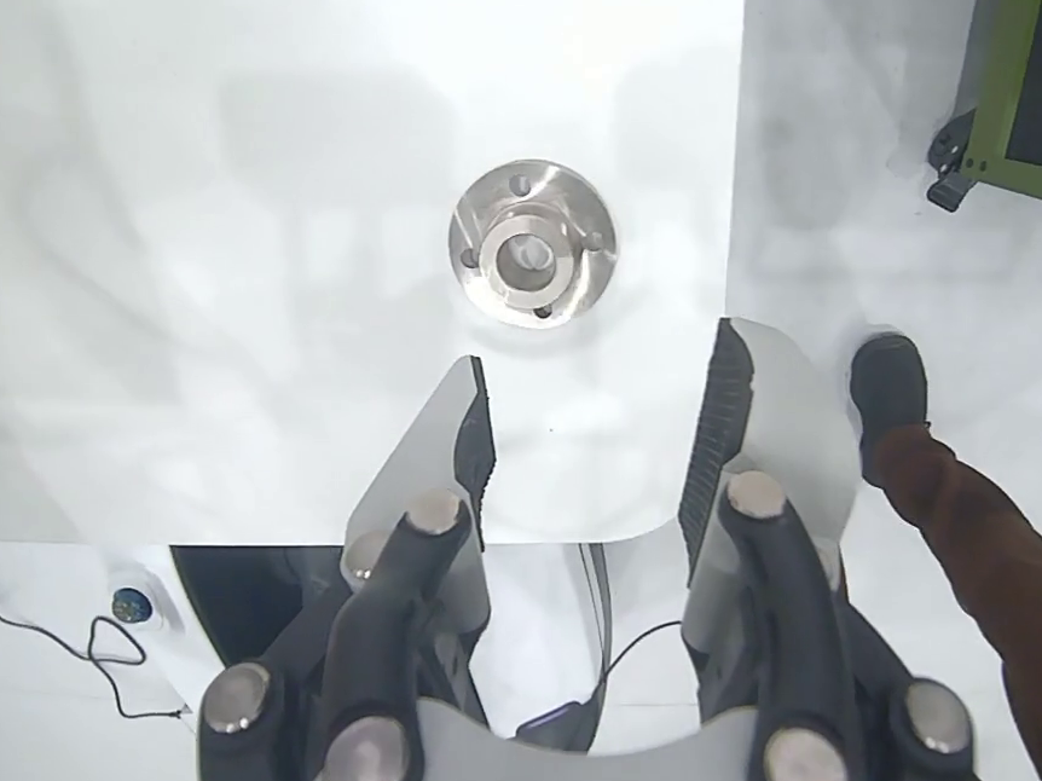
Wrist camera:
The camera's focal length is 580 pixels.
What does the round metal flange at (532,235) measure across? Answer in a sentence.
The breadth of the round metal flange at (532,235) is about 5.6 centimeters.
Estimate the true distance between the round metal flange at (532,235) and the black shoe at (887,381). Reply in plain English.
Straight-line distance, the round metal flange at (532,235) to the black shoe at (887,381): 80.3 centimeters.
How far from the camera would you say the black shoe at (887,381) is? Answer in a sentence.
The distance between the lens and the black shoe at (887,381) is 84.0 centimeters.
